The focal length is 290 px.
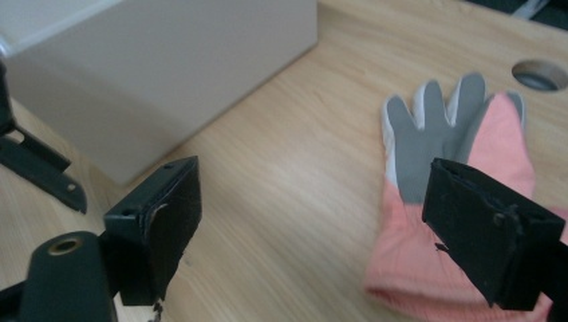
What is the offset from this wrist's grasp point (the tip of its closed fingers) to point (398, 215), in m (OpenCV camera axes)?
(0.070, 0.031, 0.088)

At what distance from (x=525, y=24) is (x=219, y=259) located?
0.429m

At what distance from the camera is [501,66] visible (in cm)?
31.2

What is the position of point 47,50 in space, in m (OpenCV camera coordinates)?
(-0.147, -0.069, 0.180)

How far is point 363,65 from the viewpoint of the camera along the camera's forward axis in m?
0.337

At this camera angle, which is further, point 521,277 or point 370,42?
point 370,42

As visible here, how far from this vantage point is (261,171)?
0.273m

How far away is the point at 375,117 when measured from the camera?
0.962ft

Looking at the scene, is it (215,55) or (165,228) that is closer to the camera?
(165,228)

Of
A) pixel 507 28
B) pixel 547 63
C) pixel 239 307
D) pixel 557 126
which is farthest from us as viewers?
pixel 507 28

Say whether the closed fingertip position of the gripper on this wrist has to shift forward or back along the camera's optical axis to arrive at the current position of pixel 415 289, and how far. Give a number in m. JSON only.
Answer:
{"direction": "forward", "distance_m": 0.052}

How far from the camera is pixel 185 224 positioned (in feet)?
0.278

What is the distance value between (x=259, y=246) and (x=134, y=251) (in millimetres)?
178

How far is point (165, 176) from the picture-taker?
0.082 meters

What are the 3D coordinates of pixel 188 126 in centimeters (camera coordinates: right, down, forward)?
(-9.6, -3.4, 29.3)

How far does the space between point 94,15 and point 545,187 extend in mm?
355

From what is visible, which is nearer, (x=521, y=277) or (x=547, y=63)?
(x=521, y=277)

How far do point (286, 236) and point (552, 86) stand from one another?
0.311 meters

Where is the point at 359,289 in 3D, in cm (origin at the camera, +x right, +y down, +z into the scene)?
(5.5, 9.2, 20.8)

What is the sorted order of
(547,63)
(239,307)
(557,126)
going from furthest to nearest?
1. (547,63)
2. (557,126)
3. (239,307)

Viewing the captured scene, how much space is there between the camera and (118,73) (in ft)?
0.713

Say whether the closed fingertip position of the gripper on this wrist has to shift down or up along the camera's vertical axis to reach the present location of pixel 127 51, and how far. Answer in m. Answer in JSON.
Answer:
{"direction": "up", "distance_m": 0.087}

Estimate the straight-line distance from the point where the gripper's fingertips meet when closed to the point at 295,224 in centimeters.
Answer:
13.7

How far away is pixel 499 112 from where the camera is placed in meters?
0.208

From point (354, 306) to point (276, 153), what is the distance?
0.146 m

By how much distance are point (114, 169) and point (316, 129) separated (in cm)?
19.3

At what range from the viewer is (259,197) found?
0.847ft
